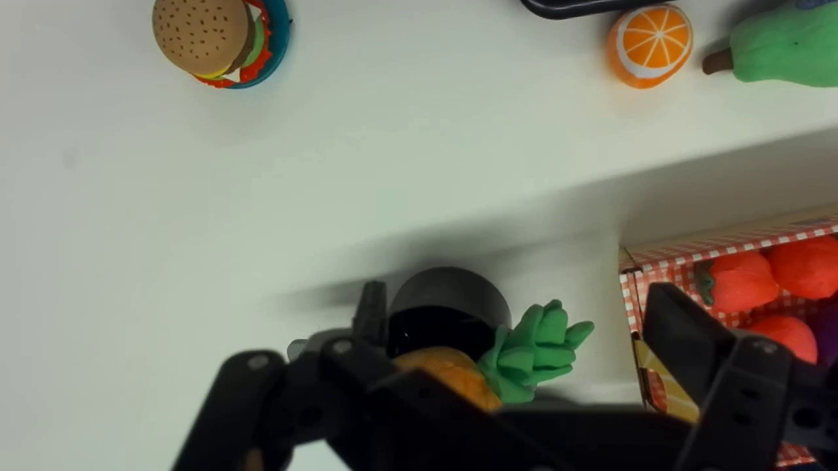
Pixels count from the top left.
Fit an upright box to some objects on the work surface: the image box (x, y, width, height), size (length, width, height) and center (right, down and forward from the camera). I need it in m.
1. orange half toy: [606, 4, 87, 85], [0.054, 0.052, 0.040], [0.165, -0.138, 0.352] m

